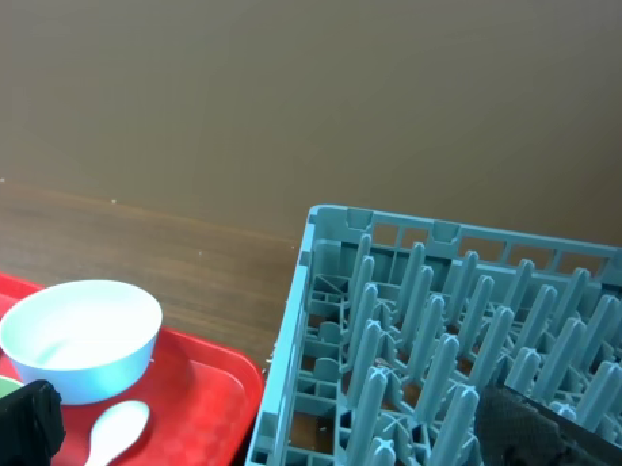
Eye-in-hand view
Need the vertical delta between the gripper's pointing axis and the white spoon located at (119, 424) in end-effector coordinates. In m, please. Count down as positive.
0.172
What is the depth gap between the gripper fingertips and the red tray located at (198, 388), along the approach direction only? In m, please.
0.202
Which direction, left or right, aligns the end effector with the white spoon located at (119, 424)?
left
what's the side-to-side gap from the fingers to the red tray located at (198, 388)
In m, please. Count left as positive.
0.058
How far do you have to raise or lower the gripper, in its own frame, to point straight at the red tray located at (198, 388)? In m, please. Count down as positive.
0.183
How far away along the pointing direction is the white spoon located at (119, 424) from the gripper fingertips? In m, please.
0.153
